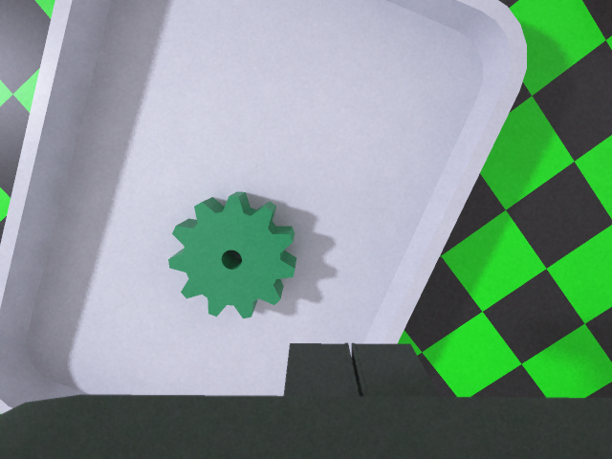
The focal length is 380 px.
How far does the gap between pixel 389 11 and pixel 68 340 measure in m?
0.211

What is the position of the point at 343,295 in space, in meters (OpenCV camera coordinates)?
(0.018, 0.031, 0.180)

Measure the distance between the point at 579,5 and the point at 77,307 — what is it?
258mm

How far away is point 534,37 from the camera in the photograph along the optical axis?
0.158 m

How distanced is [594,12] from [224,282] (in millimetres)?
189

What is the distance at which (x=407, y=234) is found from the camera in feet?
0.568

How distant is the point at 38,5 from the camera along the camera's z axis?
0.160 meters

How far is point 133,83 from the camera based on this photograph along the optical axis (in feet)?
0.532

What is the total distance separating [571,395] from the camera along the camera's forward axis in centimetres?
19.1

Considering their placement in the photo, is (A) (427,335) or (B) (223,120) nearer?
(B) (223,120)

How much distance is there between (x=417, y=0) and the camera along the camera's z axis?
143 millimetres

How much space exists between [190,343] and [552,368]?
0.586ft

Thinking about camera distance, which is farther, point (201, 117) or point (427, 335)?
point (427, 335)

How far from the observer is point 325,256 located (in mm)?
176

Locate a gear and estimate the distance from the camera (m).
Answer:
(225, 268), 0.161 m

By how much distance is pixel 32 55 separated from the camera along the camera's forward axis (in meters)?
0.164

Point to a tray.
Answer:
(262, 123)

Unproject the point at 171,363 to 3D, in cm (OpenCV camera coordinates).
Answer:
(-6.7, 6.7, 18.9)
